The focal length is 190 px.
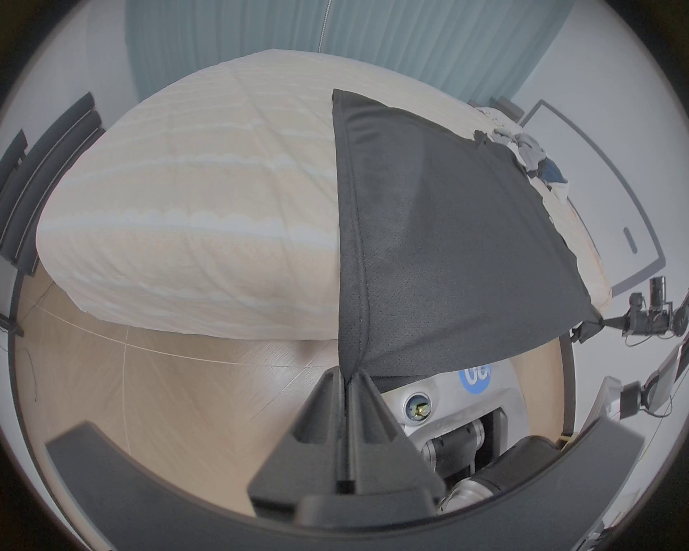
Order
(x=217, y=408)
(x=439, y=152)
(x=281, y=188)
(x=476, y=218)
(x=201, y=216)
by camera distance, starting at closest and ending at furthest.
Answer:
(x=201, y=216), (x=281, y=188), (x=476, y=218), (x=439, y=152), (x=217, y=408)

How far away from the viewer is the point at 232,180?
0.451 ft

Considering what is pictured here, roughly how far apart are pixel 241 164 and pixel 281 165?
3.9cm

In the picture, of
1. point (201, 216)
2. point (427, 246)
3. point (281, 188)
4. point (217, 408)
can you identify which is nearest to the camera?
point (201, 216)

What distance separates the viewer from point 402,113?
27.8 cm

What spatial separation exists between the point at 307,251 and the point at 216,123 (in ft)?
0.76

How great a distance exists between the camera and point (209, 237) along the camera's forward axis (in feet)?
0.39

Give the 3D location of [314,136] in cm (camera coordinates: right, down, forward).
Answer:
(-3.5, -16.9, 19.1)

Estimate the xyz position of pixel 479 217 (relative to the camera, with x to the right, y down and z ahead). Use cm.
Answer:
(18.9, -8.1, 21.6)

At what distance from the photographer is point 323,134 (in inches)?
7.73

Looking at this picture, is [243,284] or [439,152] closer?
[243,284]

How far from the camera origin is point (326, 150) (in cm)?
18.3

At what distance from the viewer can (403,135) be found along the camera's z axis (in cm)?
23.5

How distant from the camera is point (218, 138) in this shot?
157 mm

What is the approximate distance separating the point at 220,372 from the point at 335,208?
0.52 m

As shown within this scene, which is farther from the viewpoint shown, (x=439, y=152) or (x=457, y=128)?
(x=457, y=128)

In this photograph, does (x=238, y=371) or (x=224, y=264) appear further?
(x=238, y=371)

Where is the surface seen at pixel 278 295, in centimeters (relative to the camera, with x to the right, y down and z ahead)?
(-5.4, 1.6, 15.1)

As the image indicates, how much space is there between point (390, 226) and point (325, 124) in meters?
0.18

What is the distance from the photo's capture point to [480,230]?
0.21 m

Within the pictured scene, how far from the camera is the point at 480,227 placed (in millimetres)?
210

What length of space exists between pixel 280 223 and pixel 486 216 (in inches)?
10.69

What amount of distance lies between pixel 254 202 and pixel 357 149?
142mm
